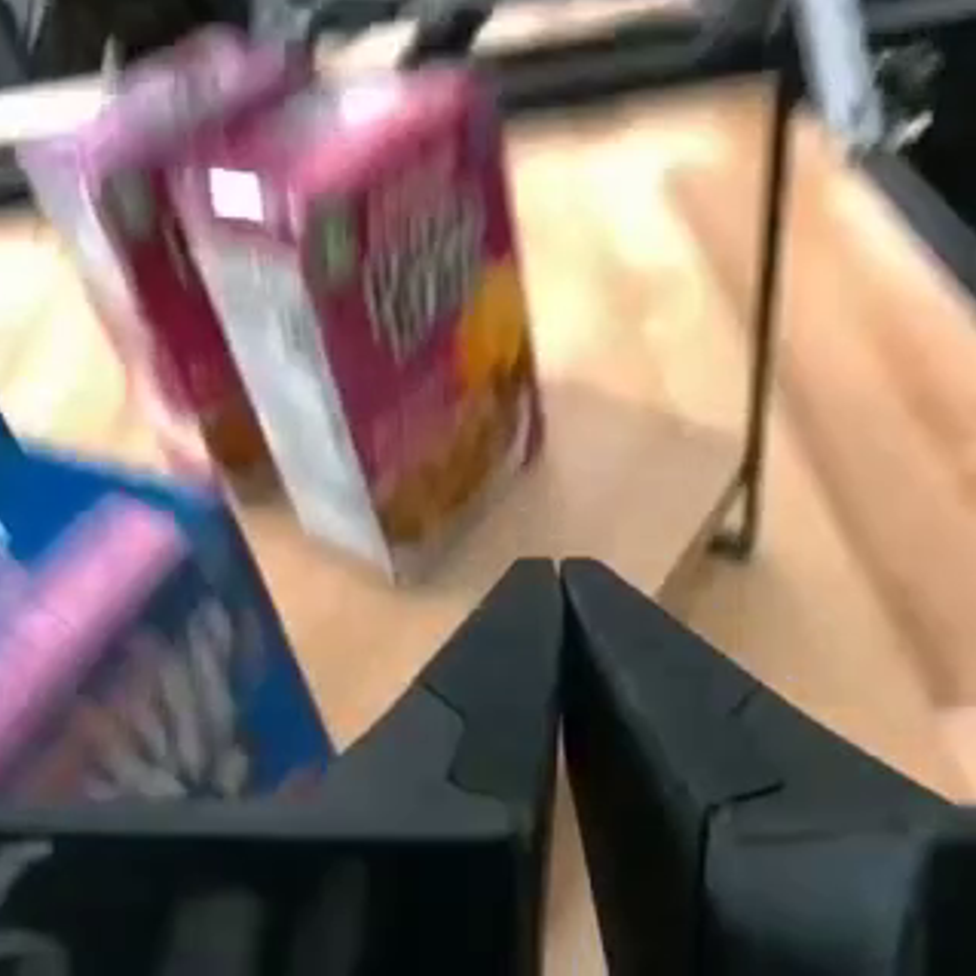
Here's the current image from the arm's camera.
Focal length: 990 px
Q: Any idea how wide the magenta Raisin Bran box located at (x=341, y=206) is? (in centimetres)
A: 8.0
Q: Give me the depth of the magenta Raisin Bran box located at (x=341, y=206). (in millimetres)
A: 220
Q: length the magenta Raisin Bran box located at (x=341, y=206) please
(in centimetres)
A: 12.6
